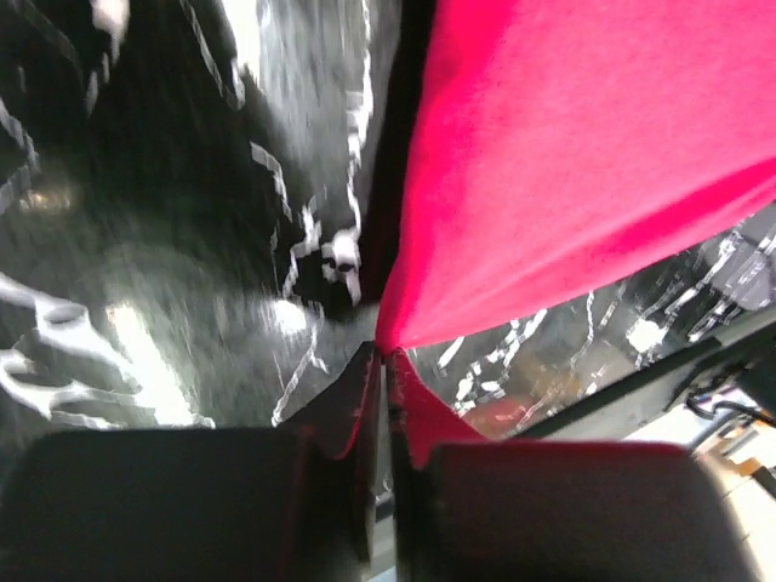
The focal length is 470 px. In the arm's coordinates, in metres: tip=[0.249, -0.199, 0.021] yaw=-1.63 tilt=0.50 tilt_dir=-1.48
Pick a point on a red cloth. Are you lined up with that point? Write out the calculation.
Red cloth: pixel (594, 136)
Going straight down, the gripper lands at: (366, 329)
Gap right in the picture ≈ 0.068 m
Gap up in the picture ≈ 0.058 m
Picture right, in the arm's axes = (cos(yaw), sin(yaw)) = (cos(-1.63), sin(-1.63)) = (-0.059, -0.998)
Picture up, in the arm's axes = (-sin(yaw), cos(yaw)) = (0.998, -0.059)
Move = gap right * picture right + gap up * picture up = 0.068 * (-0.059, -0.998) + 0.058 * (0.998, -0.059) = (0.054, -0.071) m
Target = tip + move = (0.249, -0.199) + (0.054, -0.071) = (0.303, -0.270) m
Distance to move = sqrt(0.054^2 + (-0.071)^2) = 0.089 m
Lined up (within 0.02 m)? 0.089 >= 0.02, so no
